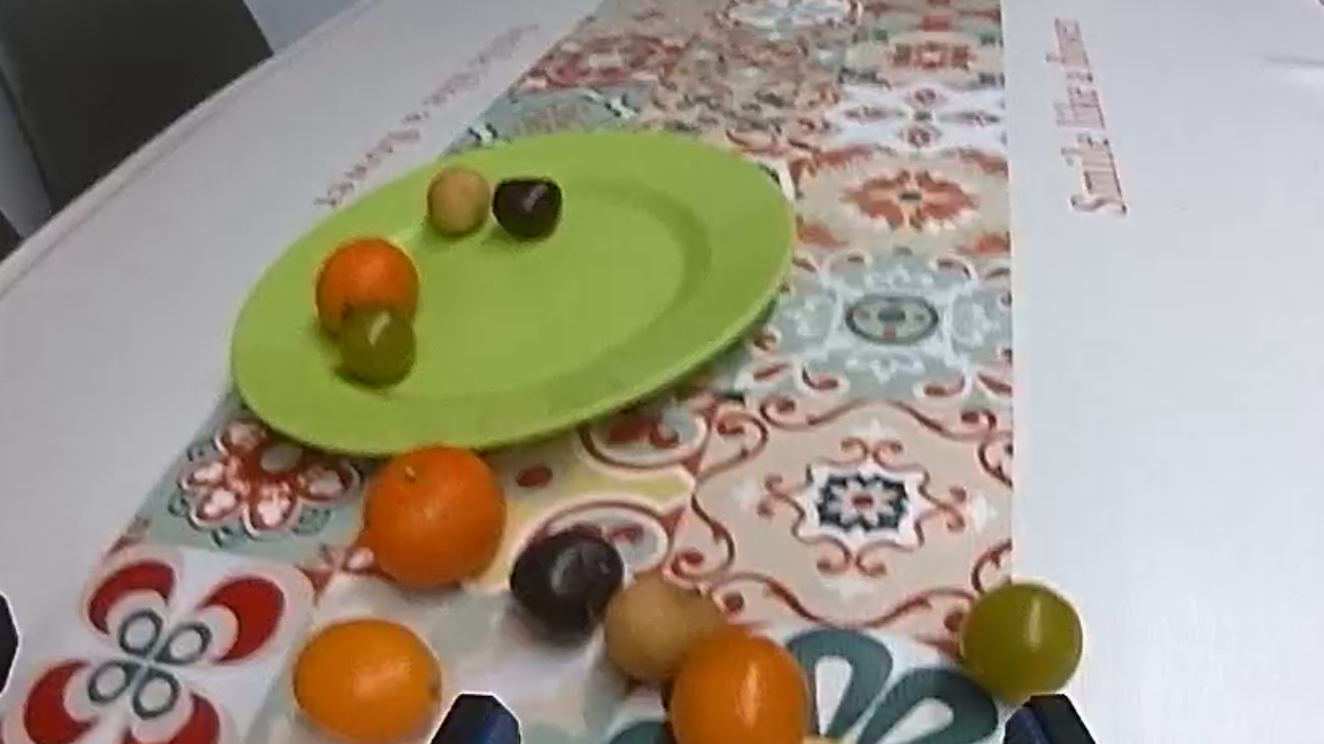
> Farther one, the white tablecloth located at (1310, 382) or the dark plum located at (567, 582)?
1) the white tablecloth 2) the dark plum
1
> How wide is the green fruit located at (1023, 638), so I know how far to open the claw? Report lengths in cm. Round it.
3 cm
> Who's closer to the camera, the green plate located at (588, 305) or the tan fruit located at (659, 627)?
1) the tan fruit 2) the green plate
1
